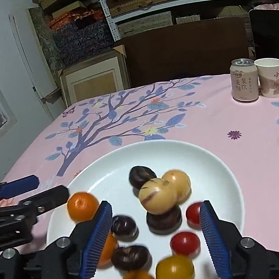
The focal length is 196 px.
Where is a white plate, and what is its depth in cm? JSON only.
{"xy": [221, 167], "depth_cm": 24.0}
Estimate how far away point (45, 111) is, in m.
1.423
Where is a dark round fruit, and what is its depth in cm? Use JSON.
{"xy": [140, 175], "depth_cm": 27.3}
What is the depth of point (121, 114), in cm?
51.7
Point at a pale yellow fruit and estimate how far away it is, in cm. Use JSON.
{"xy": [158, 196], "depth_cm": 21.3}
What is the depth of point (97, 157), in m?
0.391
